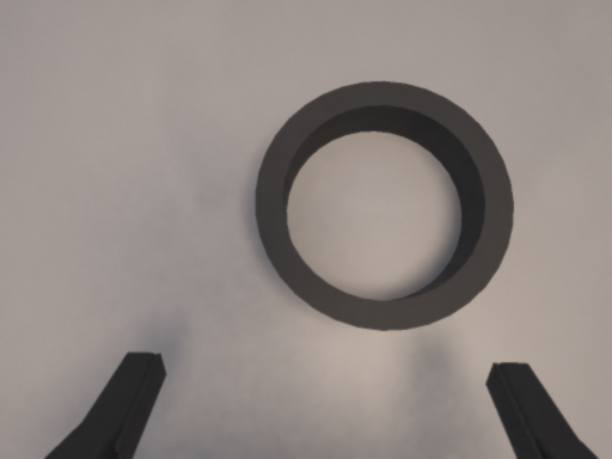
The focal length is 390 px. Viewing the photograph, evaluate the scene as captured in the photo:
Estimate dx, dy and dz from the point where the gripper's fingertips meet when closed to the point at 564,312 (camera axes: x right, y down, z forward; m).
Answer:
(0.101, -0.008, 0.043)

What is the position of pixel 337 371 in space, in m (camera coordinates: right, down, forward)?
(0.013, 0.058, 0.158)

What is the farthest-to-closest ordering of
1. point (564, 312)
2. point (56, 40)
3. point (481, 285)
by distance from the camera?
point (56, 40) → point (564, 312) → point (481, 285)

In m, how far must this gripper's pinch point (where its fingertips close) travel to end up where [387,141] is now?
0.105

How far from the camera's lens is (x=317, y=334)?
6.35 inches

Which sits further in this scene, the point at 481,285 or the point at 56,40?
the point at 56,40

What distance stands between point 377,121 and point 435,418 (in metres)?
0.124

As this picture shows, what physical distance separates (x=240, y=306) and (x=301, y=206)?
5.0 centimetres

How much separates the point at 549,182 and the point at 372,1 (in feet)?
0.389

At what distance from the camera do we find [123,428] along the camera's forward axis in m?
0.096

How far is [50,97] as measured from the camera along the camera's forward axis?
185 mm

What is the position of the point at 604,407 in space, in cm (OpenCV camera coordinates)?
(11.7, 7.0, 15.3)

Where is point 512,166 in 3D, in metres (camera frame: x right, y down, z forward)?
(0.091, -0.028, 0.173)

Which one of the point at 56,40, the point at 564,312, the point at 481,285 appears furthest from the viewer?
the point at 56,40

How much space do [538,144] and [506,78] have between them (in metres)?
0.034

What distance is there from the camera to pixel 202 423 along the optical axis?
15.6cm

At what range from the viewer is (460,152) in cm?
15.4

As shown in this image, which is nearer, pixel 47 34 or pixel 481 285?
pixel 481 285

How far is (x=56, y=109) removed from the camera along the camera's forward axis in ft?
0.602

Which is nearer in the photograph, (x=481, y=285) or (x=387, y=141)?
(x=481, y=285)

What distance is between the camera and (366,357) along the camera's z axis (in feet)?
0.522

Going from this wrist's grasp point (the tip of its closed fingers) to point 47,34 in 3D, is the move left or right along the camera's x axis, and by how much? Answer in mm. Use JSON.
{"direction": "left", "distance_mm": 133}

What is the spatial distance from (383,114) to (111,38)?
13.7cm

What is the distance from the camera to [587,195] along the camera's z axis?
0.556 feet

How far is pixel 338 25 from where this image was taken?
188 millimetres

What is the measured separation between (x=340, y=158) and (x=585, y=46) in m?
0.128

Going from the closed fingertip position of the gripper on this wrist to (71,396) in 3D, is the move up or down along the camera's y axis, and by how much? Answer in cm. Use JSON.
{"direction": "down", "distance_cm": 2.6}
